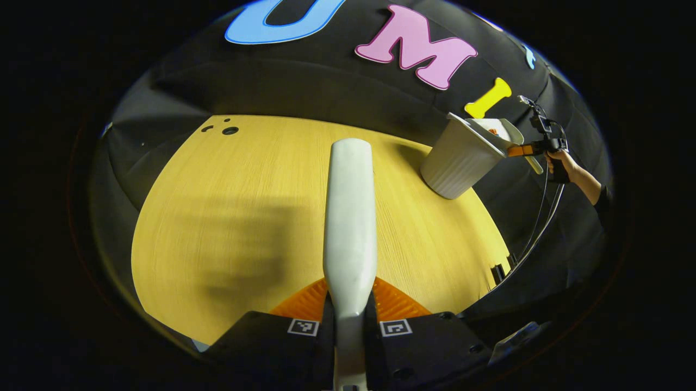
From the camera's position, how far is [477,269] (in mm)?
322

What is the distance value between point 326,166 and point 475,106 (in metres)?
0.627

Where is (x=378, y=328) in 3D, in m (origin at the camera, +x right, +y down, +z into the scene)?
(0.016, 0.075, 0.064)

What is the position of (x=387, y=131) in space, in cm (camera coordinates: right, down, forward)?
(15.6, -29.8, 60.9)

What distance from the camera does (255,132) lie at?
16.71 inches

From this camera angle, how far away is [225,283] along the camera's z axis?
182mm

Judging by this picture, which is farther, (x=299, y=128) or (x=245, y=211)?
(x=299, y=128)

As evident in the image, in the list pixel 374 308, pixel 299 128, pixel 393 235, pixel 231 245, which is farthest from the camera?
pixel 299 128

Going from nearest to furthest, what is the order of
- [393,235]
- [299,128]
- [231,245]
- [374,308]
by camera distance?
[374,308]
[231,245]
[393,235]
[299,128]

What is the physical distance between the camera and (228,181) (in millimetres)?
298

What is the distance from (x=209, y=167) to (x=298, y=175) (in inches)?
8.77

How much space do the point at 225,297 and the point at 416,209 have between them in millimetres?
439

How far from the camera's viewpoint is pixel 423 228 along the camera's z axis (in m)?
0.364

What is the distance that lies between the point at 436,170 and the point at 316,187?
1.092 feet

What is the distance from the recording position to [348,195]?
0.121 m

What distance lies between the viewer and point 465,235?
1.275 ft

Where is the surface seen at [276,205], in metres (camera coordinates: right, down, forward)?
(-0.130, 0.012, 0.299)

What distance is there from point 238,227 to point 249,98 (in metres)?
0.481

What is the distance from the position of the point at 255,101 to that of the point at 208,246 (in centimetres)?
51.3

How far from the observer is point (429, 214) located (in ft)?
1.319

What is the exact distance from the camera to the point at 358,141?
0.465 ft

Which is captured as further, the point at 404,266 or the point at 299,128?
the point at 299,128

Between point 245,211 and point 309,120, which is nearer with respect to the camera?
point 245,211
